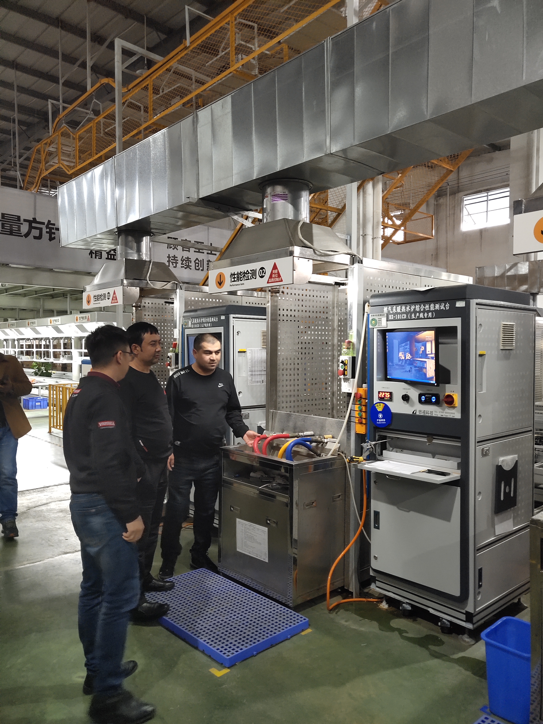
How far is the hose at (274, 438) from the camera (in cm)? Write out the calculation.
Opposite edges: (261, 453), (288, 433)
Real size ≈ 21.8 cm
Size in the image = √((288 − 261)² + (453 − 433)²) = 34 px
Focal length ≈ 630 px
Distance = focal length × real size ÷ size in the image = 630 × 21.8 ÷ 34 = 403.9 cm
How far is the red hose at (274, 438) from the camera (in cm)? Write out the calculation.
Opposite edges: (262, 454), (289, 433)
Real size ≈ 21.9 cm
Size in the image = √((289 − 262)² + (454 − 433)²) = 34 px
Distance = focal length × real size ÷ size in the image = 630 × 21.9 ÷ 34 = 405.8 cm
